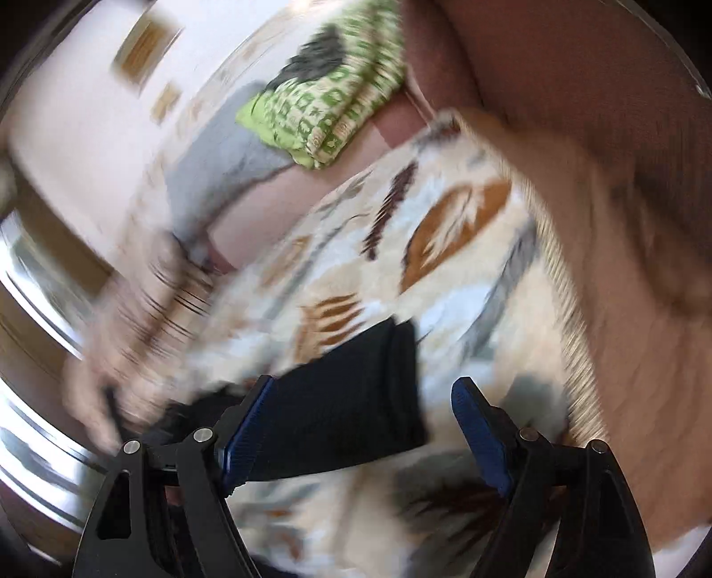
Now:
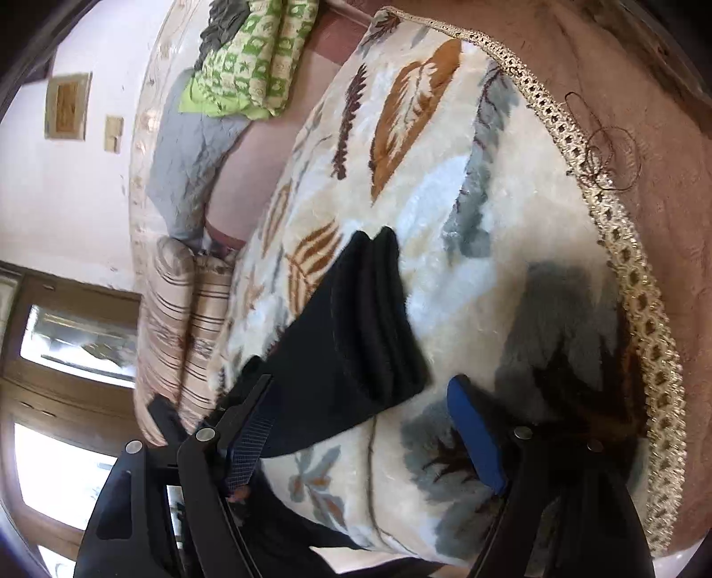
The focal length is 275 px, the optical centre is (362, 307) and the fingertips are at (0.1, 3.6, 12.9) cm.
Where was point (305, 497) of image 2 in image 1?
[256, 525]
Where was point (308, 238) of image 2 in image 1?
[328, 301]
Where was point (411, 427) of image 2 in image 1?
[404, 472]
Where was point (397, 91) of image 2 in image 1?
[443, 205]
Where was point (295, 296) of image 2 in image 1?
[299, 346]
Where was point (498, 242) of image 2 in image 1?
[499, 356]
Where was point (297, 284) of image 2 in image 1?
[305, 336]
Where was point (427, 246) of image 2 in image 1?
[445, 344]
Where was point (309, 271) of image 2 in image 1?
[322, 330]
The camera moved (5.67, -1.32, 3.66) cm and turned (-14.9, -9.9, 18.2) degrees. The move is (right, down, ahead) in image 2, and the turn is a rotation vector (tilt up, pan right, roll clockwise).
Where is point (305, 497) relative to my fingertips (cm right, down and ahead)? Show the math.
Match in image 1: (256, 525)
Lens distortion: too large to triangulate
Estimated depth ≈ 23.7 cm
Right of the camera ≈ -6.1 cm
Down from the camera ≈ 20.3 cm
From the fingertips = (right, down, depth) - fingertips = (-6.1, 20.3, 23.7) - (0.1, 3.6, 12.9) = (-6.2, 16.7, 10.8) cm
Would the fingertips close on that exact spot? no
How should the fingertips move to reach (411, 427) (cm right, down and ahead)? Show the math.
Match in image 1: (404, 472)
Lens distortion: too large to triangulate
Estimated depth ≈ 13.4 cm
Right of the camera ≈ 2.6 cm
Down from the camera ≈ 6.3 cm
From the fingertips = (right, down, depth) - fingertips = (2.6, 6.3, 13.4) - (0.1, 3.6, 12.9) = (2.5, 2.7, 0.5) cm
Would the fingertips close on that exact spot? no
